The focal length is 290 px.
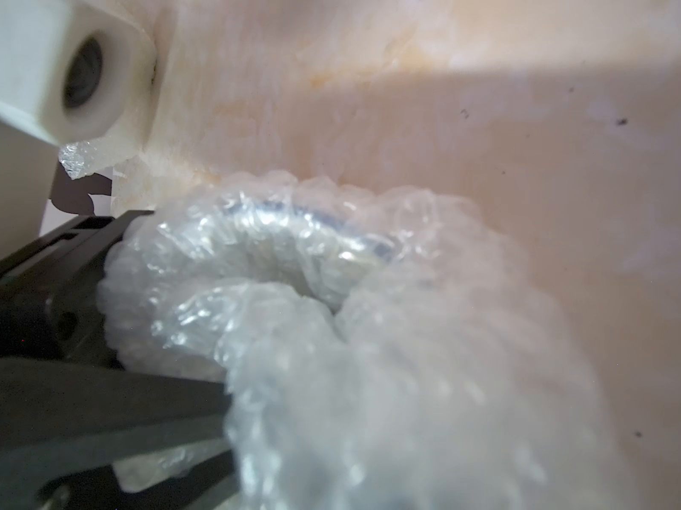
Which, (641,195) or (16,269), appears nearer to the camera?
(641,195)

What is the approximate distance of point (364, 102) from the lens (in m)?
0.129

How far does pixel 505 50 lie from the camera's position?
0.088 meters

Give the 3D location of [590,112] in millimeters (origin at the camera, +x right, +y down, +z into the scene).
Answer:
(69, -37, 74)

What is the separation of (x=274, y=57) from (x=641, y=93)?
0.178m

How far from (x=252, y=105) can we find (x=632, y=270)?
0.210 m

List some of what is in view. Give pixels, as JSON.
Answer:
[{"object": "blue-rimmed bowl", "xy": [344, 222]}]

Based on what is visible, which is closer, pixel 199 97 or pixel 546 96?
pixel 546 96

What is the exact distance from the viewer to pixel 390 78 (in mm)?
119

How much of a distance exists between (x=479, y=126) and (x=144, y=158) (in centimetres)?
41.0

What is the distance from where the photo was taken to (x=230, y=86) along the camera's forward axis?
0.218m

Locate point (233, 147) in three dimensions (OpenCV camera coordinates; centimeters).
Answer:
(-7.9, -7.4, 21.5)

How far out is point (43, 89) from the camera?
0.064 metres

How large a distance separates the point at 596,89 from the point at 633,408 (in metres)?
0.080

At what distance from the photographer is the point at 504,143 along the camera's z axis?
0.293 ft

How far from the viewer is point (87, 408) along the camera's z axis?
0.064 metres

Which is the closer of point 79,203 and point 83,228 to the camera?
point 83,228

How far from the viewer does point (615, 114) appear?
0.071 meters
